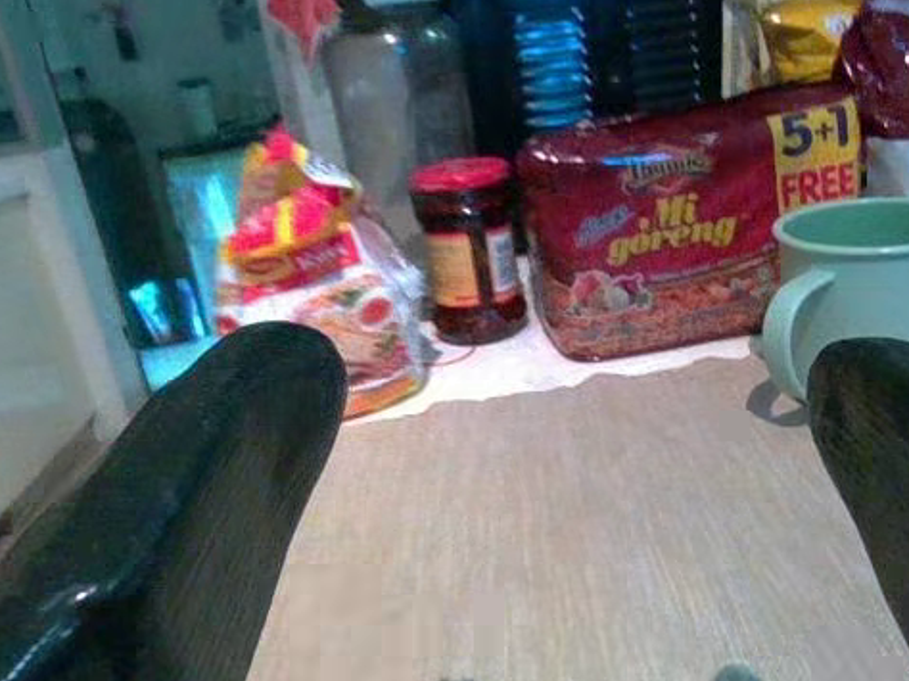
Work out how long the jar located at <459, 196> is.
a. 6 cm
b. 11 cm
b
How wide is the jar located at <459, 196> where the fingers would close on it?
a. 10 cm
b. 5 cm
b
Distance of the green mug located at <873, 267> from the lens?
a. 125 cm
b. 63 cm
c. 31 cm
c
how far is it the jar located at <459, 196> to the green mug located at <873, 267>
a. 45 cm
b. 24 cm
b
